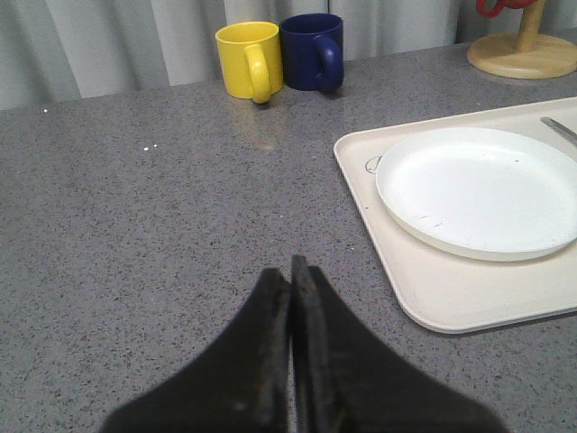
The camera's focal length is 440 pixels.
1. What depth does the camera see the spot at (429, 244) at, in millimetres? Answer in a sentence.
The distance from the camera to the spot at (429, 244) is 369 millimetres.
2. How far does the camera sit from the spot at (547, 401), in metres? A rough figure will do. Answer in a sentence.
The estimated depth of the spot at (547, 401) from the camera is 0.26 metres.
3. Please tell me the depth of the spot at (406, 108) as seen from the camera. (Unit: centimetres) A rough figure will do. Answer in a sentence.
The distance between the lens and the spot at (406, 108) is 56 centimetres.
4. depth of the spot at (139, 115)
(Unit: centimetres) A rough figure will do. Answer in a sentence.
The camera is separated from the spot at (139, 115) by 62 centimetres.
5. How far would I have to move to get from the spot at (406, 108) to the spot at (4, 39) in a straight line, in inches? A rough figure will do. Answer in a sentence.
The segment joining the spot at (406, 108) and the spot at (4, 39) has a length of 22 inches.
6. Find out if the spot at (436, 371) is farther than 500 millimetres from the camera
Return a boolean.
False
